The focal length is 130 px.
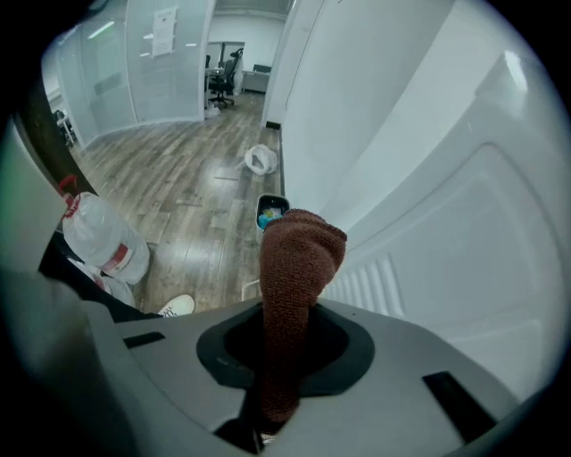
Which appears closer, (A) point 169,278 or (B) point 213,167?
(A) point 169,278

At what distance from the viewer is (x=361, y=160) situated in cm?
25.3

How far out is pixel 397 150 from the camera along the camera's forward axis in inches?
8.58

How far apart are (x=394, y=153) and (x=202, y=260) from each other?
84.7 cm

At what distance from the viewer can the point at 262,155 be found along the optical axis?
114.3cm

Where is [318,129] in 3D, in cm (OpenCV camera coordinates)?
(12.4, -39.7, 46.4)

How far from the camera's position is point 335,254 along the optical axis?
0.283 feet

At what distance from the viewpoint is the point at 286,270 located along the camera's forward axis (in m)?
0.075

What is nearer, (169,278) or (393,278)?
(393,278)

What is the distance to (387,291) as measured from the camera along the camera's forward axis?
21.0 cm

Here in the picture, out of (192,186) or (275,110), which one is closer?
(192,186)

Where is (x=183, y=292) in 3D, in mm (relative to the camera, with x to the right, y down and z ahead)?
(-501, 306, 512)

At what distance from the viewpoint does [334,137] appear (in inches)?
13.95

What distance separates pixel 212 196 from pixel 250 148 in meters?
0.762

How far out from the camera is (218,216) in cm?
77.3

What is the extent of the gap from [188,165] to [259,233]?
94.1 cm

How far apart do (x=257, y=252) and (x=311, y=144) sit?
60.5 centimetres

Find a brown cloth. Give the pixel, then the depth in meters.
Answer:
(298, 255), 0.077 meters

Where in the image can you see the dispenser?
(447, 233)
